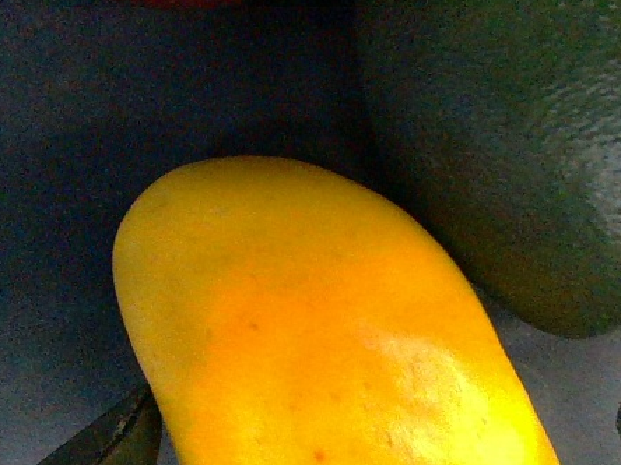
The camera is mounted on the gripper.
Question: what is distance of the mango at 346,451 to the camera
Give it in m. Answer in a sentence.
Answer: It's about 0.073 metres away.

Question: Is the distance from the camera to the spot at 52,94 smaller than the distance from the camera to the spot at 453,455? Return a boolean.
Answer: False

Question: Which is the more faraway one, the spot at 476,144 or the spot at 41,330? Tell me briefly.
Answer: The spot at 41,330, I'd say.

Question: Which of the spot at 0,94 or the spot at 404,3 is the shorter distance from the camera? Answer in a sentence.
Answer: The spot at 404,3 is nearer the lens.

